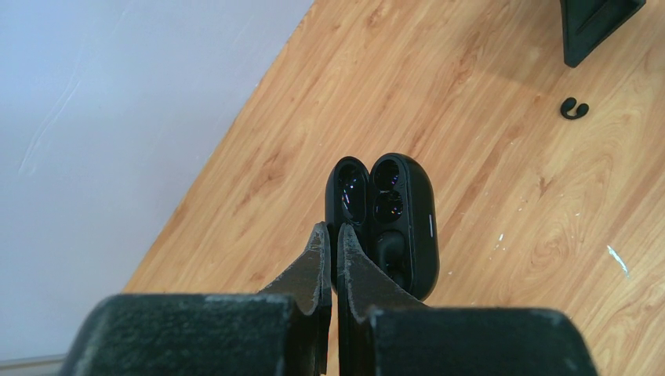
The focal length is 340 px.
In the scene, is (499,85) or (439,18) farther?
(439,18)

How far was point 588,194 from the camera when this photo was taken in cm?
35.9

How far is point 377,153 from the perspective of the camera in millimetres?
485

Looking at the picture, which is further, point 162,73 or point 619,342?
point 162,73

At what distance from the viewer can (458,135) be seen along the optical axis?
1.445 feet

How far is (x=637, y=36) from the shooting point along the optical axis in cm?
38.4

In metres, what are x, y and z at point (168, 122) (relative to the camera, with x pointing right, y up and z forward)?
(-0.277, 0.112, 0.549)

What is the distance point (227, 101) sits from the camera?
1.998 ft

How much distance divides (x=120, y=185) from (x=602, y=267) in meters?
0.653

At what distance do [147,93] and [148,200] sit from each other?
0.617ft

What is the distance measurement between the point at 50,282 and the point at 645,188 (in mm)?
802

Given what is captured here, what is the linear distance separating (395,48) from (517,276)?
1.213 feet

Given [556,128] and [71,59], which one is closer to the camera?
[556,128]

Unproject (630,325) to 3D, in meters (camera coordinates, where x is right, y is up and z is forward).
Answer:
(0.273, -0.126, 0.314)

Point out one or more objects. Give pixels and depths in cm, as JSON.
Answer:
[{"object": "black charging case", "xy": [384, 223], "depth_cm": 14.5}]

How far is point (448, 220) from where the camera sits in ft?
1.361

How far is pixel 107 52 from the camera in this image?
0.446 m

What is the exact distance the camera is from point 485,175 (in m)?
0.411
